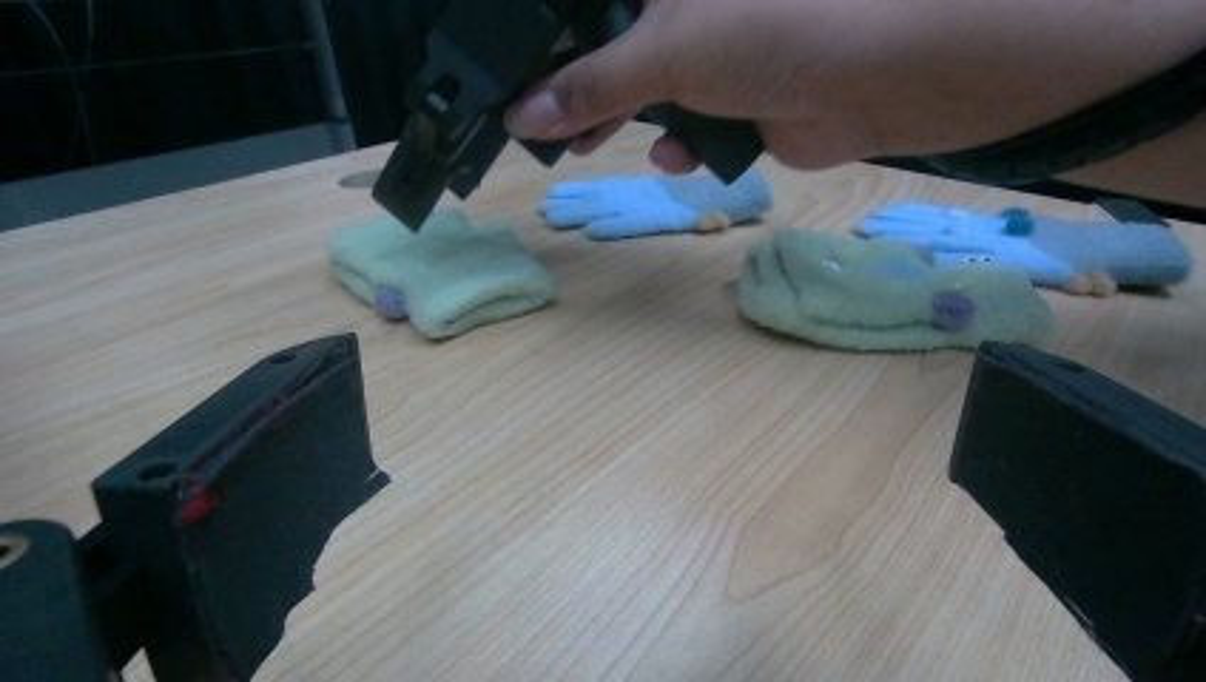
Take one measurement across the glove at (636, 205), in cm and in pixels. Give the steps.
Real size ≈ 13.0 cm
Edge pixels: (541, 211), (769, 198)
Apparent size = √((769 - 541)² + (211 - 198)²) = 228 px
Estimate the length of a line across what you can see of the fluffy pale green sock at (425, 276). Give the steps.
Real size ≈ 8.1 cm
Edge pixels: (354, 292), (529, 253)
Apparent size = √((529 - 354)² + (292 - 253)²) = 179 px
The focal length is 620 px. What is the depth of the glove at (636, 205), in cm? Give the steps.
Distance from the camera = focal length × real size / apparent size = 620 × 13.0 / 228 = 35.4 cm
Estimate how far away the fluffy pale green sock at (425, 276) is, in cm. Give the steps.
Distance from the camera = focal length × real size / apparent size = 620 × 8.1 / 179 = 28.1 cm
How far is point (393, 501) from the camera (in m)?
0.178
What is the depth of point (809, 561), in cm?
15.7
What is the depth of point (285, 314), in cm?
27.8
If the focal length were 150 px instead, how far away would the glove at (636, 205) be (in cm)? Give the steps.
Distance from the camera = focal length × real size / apparent size = 150 × 13.0 / 228 = 8.6 cm
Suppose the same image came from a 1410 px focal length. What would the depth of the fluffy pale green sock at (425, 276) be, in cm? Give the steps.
Distance from the camera = focal length × real size / apparent size = 1410 × 8.1 / 179 = 63.8 cm
